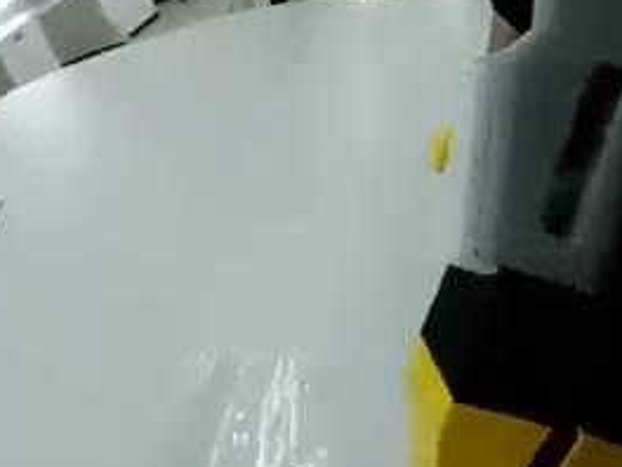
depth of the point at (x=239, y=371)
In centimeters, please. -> The camera is 29.9 centimeters from the point at (x=239, y=371).
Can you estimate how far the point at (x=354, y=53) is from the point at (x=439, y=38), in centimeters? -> approx 11.9 centimeters
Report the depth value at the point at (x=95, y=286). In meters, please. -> I'd say 0.422 meters.
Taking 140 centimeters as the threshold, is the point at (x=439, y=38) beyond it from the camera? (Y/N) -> N
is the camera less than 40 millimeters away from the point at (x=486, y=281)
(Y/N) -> N
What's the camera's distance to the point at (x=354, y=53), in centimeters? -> Approximately 68.0 centimeters.
